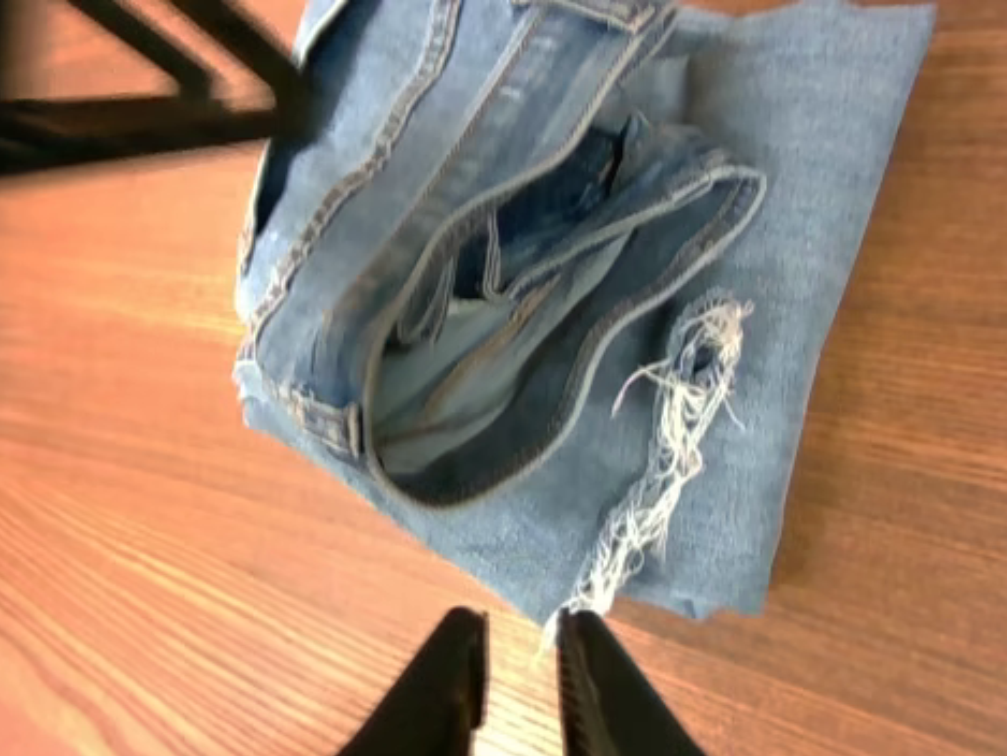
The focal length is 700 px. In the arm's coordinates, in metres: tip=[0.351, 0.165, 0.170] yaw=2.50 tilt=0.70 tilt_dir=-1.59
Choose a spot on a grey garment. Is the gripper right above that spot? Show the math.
Grey garment: at (789, 82)
Going straight down, the gripper lands at: (726, 539)
Error right in the picture ≈ 0.026 m
Error up in the picture ≈ 0.149 m
Picture right, in the arm's axes = (cos(yaw), sin(yaw)) = (cos(2.50), sin(2.50)) = (-0.801, 0.598)
Picture up, in the arm's axes = (-sin(yaw), cos(yaw)) = (-0.598, -0.801)
Move = error right · picture right + error up · picture up = 0.026 · (-0.801, 0.598) + 0.149 · (-0.598, -0.801) = (-0.110, -0.104) m
New position = tip + move = (0.351, 0.165) + (-0.110, -0.104) = (0.241, 0.061) m
Distance to move = √((-0.110)² + (-0.104)²) = 0.151 m
Lined up (within 0.02 m)? 0.151 ≥ 0.02, so no
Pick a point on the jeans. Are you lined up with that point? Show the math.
Jeans: at (559, 217)
Going straight down, the gripper lands at: (726, 539)
Error right in the picture ≈ -0.046 m
Error up in the picture ≈ 0.107 m
Picture right, in the arm's axes = (cos(yaw), sin(yaw)) = (cos(2.50), sin(2.50)) = (-0.801, 0.598)
Picture up, in the arm's axes = (-sin(yaw), cos(yaw)) = (-0.598, -0.801)
Move = error right · picture right + error up · picture up = -0.046 · (-0.801, 0.598) + 0.107 · (-0.598, -0.801) = (-0.027, -0.113) m
New position = tip + move = (0.351, 0.165) + (-0.027, -0.113) = (0.324, 0.052) m
Distance to move = √((-0.027)² + (-0.113)²) = 0.116 m
Lined up (within 0.02 m)? 0.116 ≥ 0.02, so no
